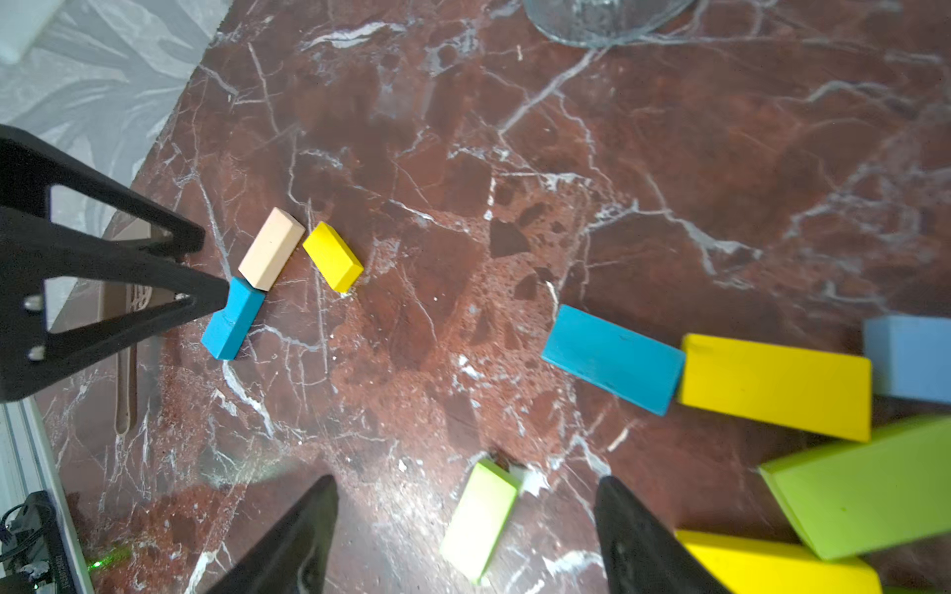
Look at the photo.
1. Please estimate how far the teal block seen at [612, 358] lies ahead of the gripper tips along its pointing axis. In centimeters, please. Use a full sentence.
Looking down the gripper's axis, the fingertips are behind the teal block seen at [612, 358] by 7.2 centimetres.
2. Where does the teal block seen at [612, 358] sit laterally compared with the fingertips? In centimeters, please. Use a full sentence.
I need to move sideways to line up with the teal block seen at [612, 358], and the move is 7.1 centimetres to the right.
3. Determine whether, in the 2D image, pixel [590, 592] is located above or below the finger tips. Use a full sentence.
In the 2D image, pixel [590, 592] is below the finger tips.
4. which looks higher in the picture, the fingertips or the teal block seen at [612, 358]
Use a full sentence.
The teal block seen at [612, 358] is higher in the picture.
